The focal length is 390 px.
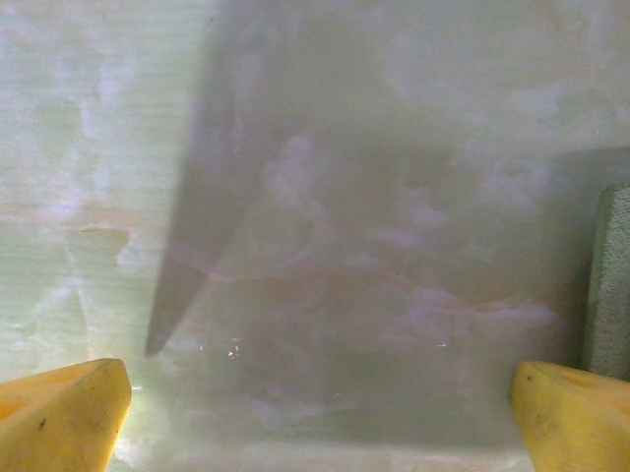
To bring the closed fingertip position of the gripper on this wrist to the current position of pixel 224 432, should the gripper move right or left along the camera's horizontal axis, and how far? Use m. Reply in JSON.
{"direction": "left", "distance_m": 0.024}

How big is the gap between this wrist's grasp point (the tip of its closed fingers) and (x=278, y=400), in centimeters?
1.6

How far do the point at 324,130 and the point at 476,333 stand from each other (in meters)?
0.060

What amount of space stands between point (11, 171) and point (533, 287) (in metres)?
0.125

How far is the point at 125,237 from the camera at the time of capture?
9.2 centimetres

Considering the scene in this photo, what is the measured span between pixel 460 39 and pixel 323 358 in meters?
0.078

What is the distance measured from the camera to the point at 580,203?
0.281 ft

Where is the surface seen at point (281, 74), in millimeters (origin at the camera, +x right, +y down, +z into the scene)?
(-7, -35, 84)

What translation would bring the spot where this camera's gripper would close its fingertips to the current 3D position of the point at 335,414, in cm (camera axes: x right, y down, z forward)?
(0.4, 1.5, 0.2)

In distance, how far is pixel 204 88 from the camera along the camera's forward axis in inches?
3.35

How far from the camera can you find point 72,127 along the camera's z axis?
3.46 inches

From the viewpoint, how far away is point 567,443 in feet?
0.248

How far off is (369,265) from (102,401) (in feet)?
0.220

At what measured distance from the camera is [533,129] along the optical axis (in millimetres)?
83

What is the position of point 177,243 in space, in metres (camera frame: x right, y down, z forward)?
(-0.032, 0.002, 0.091)

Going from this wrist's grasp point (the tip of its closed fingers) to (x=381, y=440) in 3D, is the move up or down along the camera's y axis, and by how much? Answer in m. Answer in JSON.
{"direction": "down", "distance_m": 0.022}

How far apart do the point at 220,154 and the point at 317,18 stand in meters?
0.036

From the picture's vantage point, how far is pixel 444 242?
8.8 centimetres

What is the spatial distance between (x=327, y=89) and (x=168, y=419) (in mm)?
90

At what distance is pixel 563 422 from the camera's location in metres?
0.076

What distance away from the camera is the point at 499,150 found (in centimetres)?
8.5

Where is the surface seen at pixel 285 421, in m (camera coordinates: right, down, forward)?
(-0.007, 0.047, 0.098)
